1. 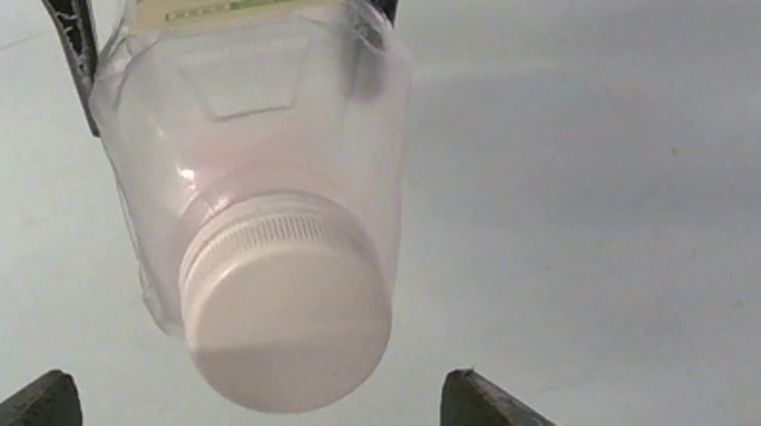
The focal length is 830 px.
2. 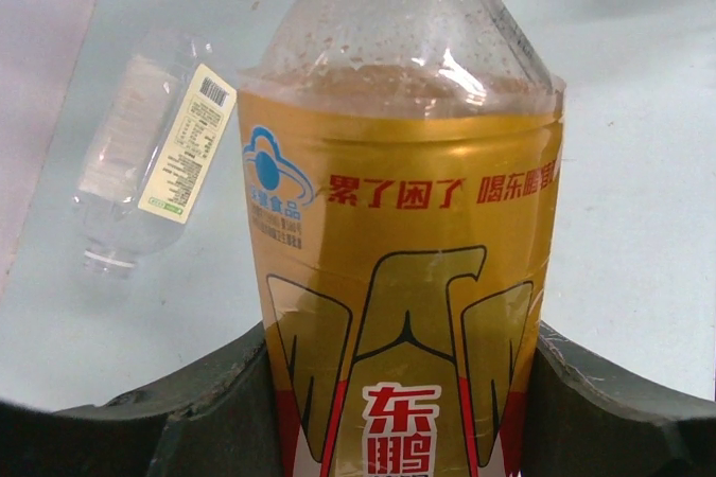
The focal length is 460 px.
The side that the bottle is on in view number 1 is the left.
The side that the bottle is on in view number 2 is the left.
